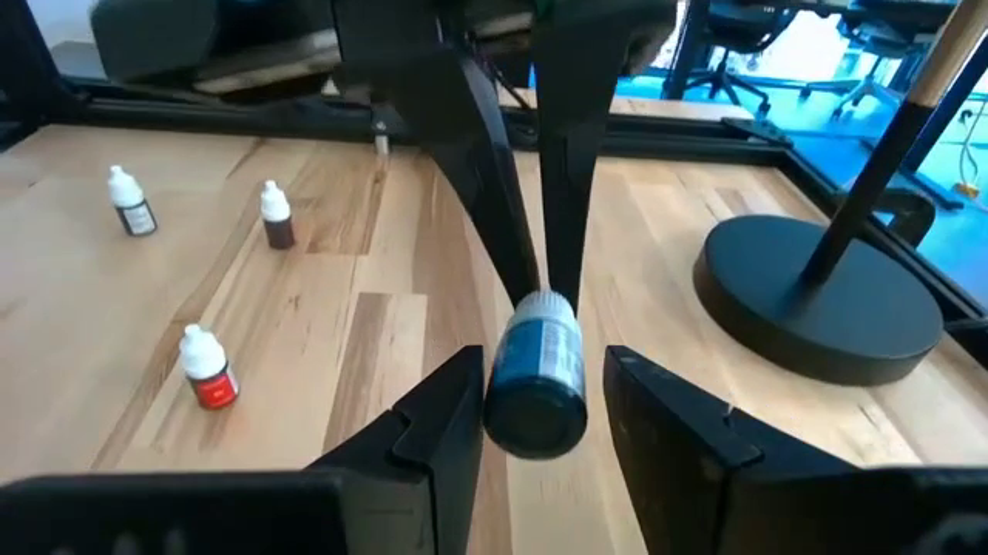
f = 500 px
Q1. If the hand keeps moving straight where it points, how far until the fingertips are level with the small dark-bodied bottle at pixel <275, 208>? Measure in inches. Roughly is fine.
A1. 9

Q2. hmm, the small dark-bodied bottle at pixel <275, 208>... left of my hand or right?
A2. left

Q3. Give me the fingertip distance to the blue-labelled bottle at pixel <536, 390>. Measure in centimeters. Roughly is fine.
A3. 2

